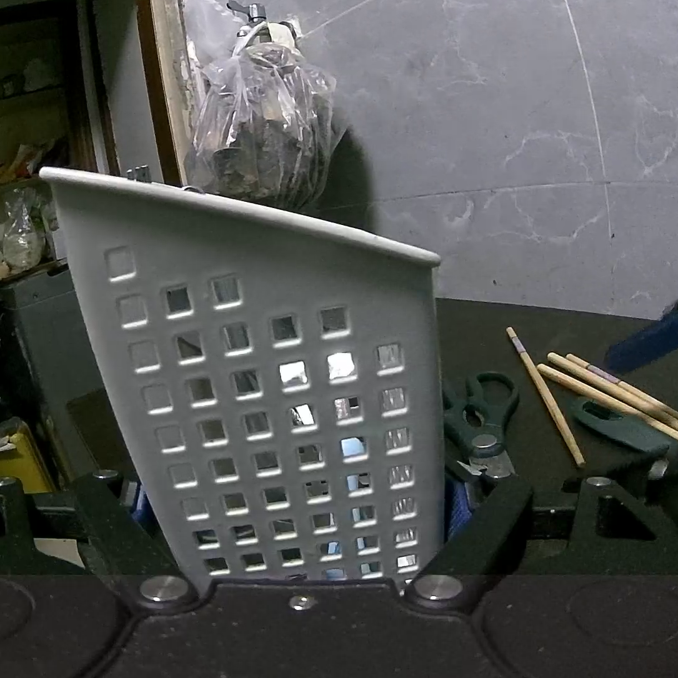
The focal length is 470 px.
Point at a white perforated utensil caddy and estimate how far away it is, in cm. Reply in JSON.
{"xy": [267, 351], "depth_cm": 9.1}
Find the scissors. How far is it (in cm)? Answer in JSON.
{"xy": [475, 422], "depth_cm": 29.3}
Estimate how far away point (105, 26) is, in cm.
140.1
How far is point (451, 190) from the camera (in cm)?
56.1
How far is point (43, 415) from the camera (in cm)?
113.5
